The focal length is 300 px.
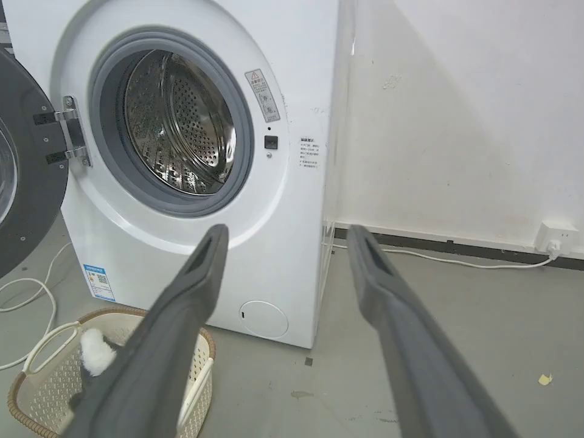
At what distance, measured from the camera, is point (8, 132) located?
469mm

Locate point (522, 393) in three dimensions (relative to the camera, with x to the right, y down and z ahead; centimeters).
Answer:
(47.9, 36.4, 62.0)

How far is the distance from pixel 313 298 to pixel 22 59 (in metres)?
0.72

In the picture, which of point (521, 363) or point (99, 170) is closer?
point (99, 170)

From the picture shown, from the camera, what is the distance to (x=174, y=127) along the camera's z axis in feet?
2.76

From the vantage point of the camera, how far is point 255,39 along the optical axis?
1.366 ft

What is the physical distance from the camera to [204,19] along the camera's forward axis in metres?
0.43

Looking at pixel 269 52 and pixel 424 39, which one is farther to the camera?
pixel 424 39

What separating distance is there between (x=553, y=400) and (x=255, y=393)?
2.002ft

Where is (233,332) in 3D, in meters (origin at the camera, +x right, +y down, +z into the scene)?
(-0.146, 0.283, 0.744)

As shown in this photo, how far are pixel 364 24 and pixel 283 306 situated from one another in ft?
2.56

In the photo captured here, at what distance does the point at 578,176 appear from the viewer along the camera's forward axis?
87.4cm

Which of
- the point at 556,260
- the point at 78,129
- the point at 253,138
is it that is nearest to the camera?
the point at 253,138

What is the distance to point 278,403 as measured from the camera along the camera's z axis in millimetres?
597

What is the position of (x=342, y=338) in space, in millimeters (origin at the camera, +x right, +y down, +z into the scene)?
(123, 293, 742)

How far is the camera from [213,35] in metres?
0.44

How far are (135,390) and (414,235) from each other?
111.1cm

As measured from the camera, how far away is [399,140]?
3.094 ft

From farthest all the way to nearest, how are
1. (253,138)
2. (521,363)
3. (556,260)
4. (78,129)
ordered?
(556,260) > (521,363) > (78,129) > (253,138)

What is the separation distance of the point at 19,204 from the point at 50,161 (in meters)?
0.10

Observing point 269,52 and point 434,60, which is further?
point 434,60

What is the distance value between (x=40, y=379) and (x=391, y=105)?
104.5 cm

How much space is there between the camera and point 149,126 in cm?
71.9
